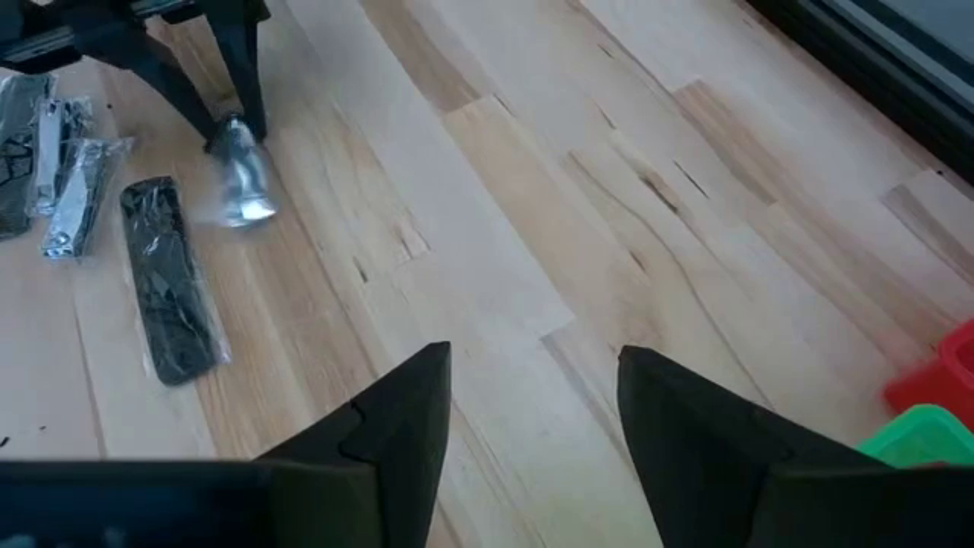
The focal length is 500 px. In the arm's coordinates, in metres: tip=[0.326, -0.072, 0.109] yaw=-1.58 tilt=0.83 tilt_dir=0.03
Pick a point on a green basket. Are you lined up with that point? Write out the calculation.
Green basket: pixel (924, 439)
Where the gripper would land, going straight down: (521, 442)
Offset right in the image ≈ 0.137 m
Offset up in the image ≈ -0.006 m
Image right, in the arm's axes = (cos(yaw), sin(yaw)) = (cos(-1.58), sin(-1.58)) = (-0.009, -1.000)
Image up, in the arm's axes = (-sin(yaw), cos(yaw)) = (1.000, -0.009)
Move = offset right × image right + offset up × image up = 0.137 × (-0.009, -1.000) + (-0.006) × (1.000, -0.009) = (-0.007, -0.137) m
New position = tip + move = (0.326, -0.072) + (-0.007, -0.137) = (0.319, -0.209) m
Length of the move = √((-0.007)² + (-0.137)²) = 0.137 m
Lined up (within 0.02 m)? 0.137 ≥ 0.02, so no
